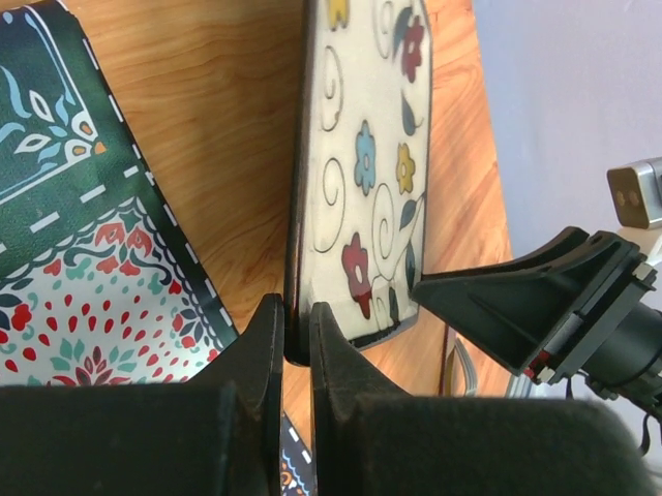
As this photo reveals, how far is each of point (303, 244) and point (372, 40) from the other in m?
0.115

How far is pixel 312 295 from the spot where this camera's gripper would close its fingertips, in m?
0.007

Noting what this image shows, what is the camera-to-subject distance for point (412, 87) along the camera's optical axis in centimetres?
26.3

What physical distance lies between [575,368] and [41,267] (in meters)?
0.275

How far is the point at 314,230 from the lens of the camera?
0.155 metres

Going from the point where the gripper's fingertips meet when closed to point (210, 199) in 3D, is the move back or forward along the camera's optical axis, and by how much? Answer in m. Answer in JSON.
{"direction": "forward", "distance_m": 0.030}

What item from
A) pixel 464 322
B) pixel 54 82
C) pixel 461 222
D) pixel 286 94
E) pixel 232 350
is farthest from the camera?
pixel 461 222

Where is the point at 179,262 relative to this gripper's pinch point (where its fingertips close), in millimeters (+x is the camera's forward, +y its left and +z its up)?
(7, 43, 15)

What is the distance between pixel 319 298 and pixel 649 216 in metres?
0.231

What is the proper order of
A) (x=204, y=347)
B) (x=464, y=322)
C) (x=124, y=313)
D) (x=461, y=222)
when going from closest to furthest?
(x=124, y=313)
(x=204, y=347)
(x=464, y=322)
(x=461, y=222)

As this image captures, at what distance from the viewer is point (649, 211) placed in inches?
10.91

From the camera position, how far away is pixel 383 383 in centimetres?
8.3

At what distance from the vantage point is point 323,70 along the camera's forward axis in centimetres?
15.5

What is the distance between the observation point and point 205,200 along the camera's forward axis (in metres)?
0.176

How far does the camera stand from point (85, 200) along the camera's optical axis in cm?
13.0

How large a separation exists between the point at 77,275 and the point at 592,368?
0.289 metres

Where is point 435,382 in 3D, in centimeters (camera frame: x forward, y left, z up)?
(37.5, -8.6, -11.2)

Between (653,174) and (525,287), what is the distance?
0.329 feet

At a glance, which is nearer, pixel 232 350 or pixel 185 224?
pixel 232 350

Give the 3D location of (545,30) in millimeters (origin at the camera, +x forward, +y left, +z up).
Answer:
(474, -219, 224)

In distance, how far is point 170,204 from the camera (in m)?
0.162

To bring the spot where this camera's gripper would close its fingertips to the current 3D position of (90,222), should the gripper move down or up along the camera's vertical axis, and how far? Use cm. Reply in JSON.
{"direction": "up", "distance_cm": 2.8}

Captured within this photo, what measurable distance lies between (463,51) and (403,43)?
0.212 metres

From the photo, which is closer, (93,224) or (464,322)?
(93,224)

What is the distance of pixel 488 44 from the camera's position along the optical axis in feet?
1.653

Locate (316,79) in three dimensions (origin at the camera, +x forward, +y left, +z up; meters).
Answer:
(0.149, 0.005, 0.056)

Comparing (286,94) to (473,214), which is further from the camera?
(473,214)
